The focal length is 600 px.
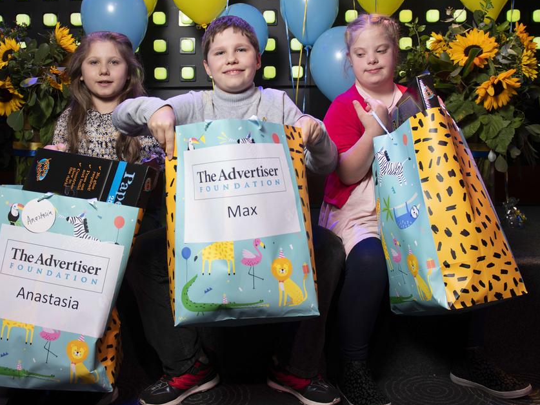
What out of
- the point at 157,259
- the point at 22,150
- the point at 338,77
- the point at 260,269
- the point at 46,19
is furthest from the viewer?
the point at 46,19

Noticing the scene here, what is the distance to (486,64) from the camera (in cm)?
174

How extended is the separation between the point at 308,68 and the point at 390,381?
1.60 meters

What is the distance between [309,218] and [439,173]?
245mm

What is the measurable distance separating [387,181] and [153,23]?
5.79 feet

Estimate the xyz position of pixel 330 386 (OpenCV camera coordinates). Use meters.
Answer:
(0.13, 0.39, 1.27)

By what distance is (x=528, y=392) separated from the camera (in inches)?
50.3

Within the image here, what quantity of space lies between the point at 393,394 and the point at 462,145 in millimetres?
562

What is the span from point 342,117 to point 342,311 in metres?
0.45

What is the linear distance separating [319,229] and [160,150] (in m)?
0.51

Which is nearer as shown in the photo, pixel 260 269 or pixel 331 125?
pixel 260 269

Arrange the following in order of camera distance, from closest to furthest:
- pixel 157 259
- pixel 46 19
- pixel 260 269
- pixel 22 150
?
pixel 260 269 < pixel 157 259 < pixel 22 150 < pixel 46 19

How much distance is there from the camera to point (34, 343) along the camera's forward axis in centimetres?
103

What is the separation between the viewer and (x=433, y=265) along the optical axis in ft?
3.51

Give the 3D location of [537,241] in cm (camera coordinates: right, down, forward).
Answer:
(77, 11, 176)

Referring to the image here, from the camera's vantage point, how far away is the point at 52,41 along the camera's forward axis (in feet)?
5.84

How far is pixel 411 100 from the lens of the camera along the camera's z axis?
3.87 ft

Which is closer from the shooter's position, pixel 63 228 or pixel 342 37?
pixel 63 228

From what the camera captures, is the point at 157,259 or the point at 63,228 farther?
the point at 157,259

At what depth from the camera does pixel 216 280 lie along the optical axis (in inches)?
39.1

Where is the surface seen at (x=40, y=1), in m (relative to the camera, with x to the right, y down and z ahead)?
(-0.99, -0.87, 2.55)

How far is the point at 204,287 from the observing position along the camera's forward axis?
99 centimetres

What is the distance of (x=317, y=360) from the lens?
4.20 ft
